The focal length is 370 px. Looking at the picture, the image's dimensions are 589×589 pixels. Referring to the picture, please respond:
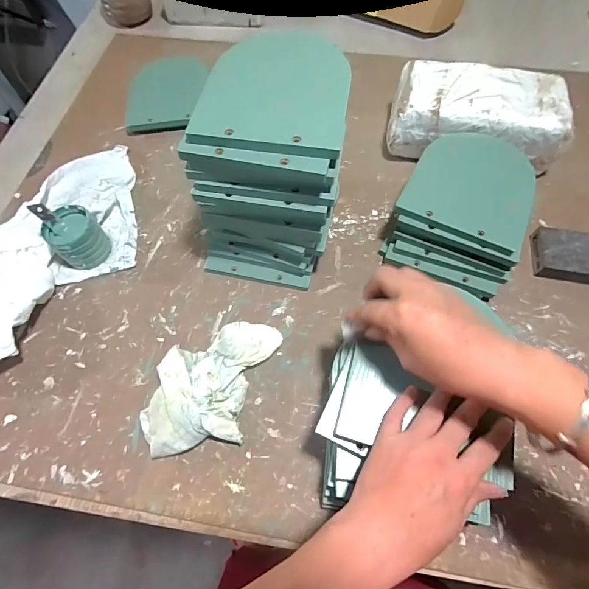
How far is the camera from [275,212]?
1.342ft

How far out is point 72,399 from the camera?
449 millimetres

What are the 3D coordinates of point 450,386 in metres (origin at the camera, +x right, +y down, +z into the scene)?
(0.111, 0.065, 0.263)

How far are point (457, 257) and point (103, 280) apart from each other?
1.591ft

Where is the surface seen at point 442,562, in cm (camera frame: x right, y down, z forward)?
(14.6, 26.6, 36.6)

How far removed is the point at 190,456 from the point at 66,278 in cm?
30.5

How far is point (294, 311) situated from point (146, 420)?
0.220 meters

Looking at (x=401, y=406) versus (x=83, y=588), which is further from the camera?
(x=83, y=588)

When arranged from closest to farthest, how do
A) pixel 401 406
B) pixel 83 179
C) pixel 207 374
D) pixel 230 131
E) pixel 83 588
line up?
pixel 401 406, pixel 230 131, pixel 207 374, pixel 83 179, pixel 83 588

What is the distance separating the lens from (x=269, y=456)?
41.7 cm

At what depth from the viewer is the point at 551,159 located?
55.8cm

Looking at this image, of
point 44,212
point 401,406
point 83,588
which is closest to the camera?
point 401,406

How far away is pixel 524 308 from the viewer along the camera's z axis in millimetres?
497

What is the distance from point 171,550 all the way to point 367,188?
1.253 meters

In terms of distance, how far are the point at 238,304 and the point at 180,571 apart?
1.082m

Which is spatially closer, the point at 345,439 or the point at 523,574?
the point at 345,439

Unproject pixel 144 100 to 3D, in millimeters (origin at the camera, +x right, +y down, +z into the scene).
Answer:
(-255, -331, 628)

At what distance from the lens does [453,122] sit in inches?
20.82

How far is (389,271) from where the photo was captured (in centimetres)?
32.2

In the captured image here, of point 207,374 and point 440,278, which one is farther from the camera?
point 440,278

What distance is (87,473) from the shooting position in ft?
1.358

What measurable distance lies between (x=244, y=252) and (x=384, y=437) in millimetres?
303

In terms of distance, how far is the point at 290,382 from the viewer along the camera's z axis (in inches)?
17.90
